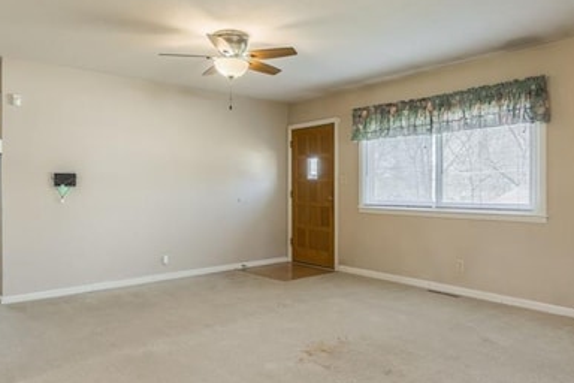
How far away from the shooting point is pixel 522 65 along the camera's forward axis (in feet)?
14.9

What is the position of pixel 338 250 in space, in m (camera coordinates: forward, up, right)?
(6.68, -0.85, 0.75)

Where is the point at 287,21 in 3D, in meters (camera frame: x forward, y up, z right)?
(3.77, 1.40, 0.01)

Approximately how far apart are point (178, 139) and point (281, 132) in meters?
1.82

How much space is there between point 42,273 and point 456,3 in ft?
16.1

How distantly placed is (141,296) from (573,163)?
4603 millimetres

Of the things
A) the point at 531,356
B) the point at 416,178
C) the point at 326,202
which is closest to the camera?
the point at 531,356

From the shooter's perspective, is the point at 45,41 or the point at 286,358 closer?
the point at 286,358

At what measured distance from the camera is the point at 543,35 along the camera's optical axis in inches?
161

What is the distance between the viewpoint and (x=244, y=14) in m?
3.61

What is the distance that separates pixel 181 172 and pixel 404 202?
2.96 meters

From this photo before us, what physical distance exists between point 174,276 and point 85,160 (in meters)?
1.85

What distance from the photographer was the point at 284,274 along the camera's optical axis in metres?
6.39

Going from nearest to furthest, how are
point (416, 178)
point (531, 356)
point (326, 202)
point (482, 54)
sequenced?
point (531, 356) < point (482, 54) < point (416, 178) < point (326, 202)

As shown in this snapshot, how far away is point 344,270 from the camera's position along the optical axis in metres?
6.57

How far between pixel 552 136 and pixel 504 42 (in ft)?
3.32

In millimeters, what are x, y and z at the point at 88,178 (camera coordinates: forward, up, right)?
(5468, 153, -2317)

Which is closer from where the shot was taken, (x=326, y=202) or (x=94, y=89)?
(x=94, y=89)

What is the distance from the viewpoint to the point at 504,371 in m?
3.05

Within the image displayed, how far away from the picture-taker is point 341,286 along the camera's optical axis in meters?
5.62

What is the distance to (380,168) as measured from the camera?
20.1ft

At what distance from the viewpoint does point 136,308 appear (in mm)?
4694

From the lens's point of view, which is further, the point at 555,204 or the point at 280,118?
the point at 280,118
